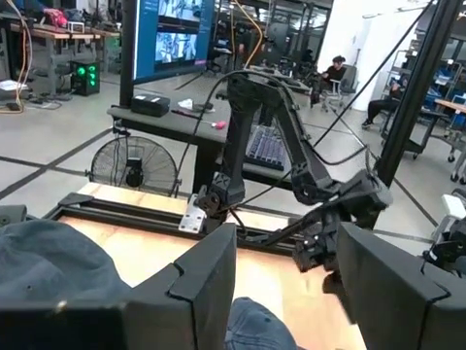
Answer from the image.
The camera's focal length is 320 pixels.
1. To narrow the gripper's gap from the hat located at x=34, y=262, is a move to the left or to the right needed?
Left.
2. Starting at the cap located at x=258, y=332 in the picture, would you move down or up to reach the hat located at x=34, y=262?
Up.
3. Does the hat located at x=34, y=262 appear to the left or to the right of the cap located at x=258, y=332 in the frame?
Left.
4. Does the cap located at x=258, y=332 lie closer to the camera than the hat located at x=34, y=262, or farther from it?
Farther.
